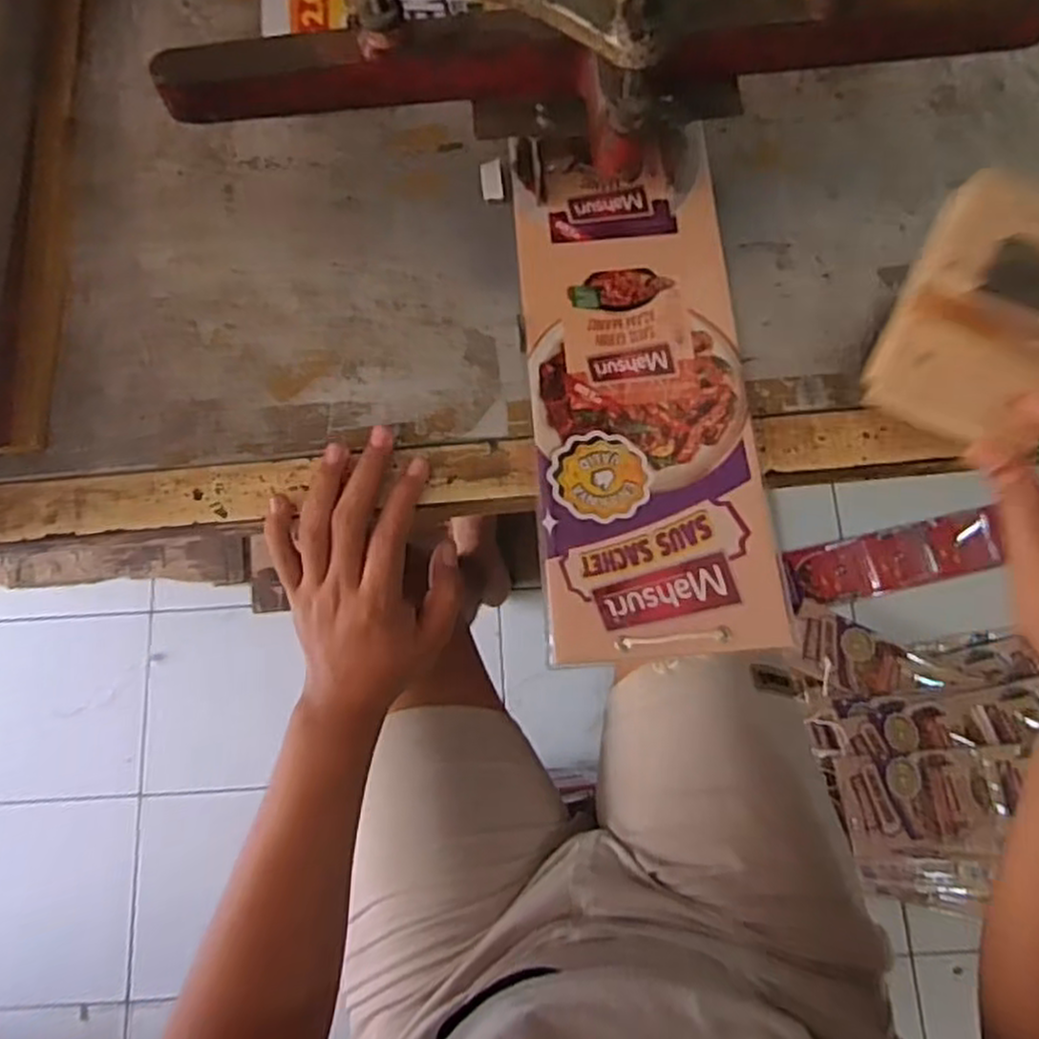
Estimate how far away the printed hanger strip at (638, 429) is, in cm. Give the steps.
Endpoints: (675, 131), (730, 652)
Real size ≈ 30.0 cm
Size in pixels = √((730 − 675)² + (652 − 131)²) = 524 px
Focal length ≈ 760 px
Depth = focal length × real size / size in pixels = 760 × 30.0 / 524 = 43.5 cm
